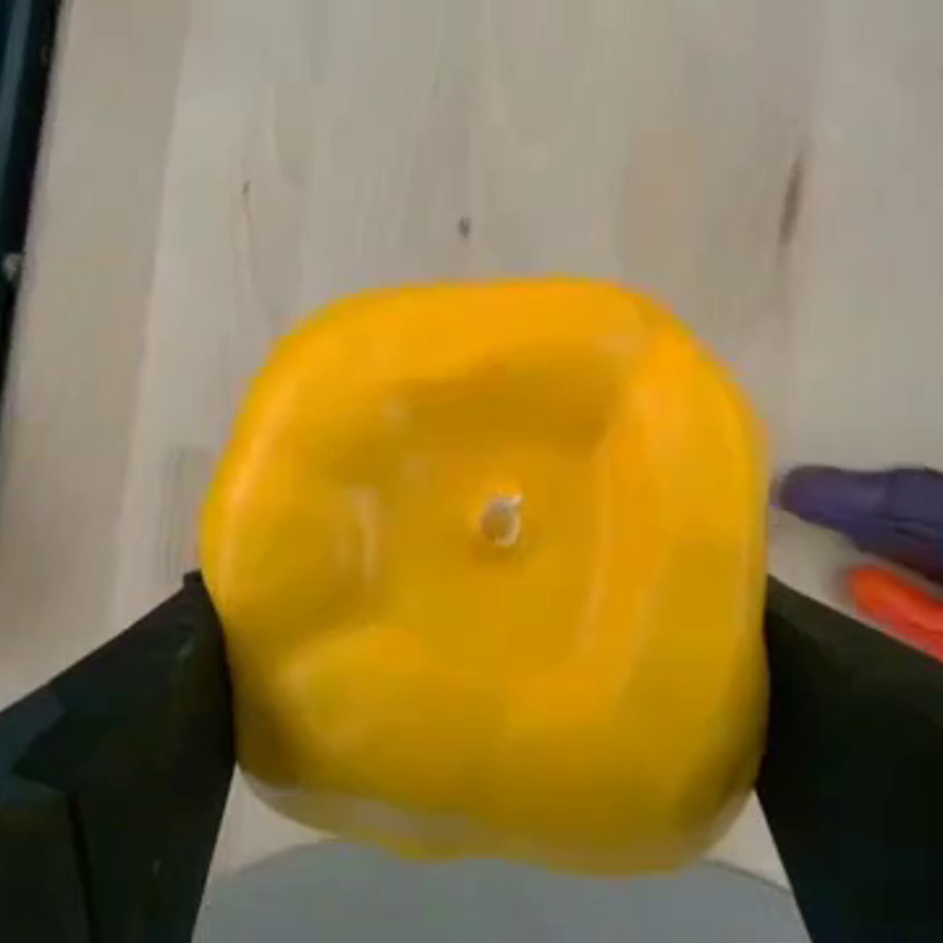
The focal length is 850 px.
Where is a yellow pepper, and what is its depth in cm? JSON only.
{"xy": [488, 567], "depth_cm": 8.8}
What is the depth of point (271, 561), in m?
0.087
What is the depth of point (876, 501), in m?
0.194
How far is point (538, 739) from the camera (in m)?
0.081
